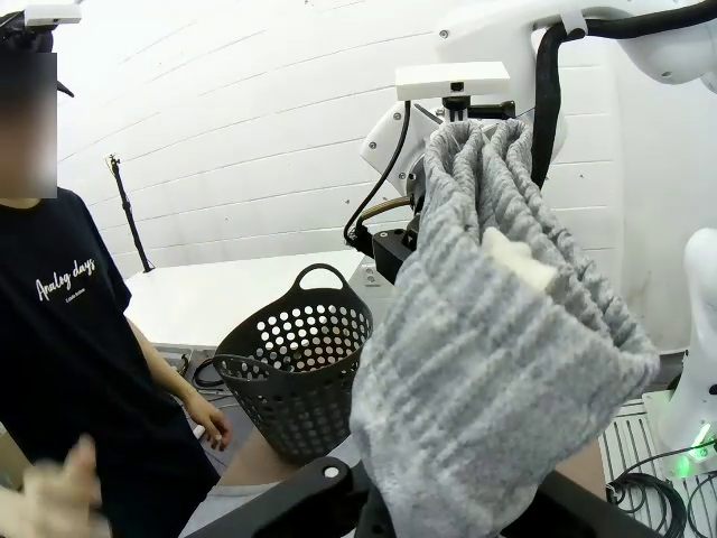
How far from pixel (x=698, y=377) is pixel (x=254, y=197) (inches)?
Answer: 76.1 inches.
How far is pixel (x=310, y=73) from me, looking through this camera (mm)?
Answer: 1675 millimetres.
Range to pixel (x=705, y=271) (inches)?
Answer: 18.3 inches.
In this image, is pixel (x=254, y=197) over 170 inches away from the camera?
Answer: No.
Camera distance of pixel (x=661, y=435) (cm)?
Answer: 57.5 centimetres.
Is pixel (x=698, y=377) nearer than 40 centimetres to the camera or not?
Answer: No.
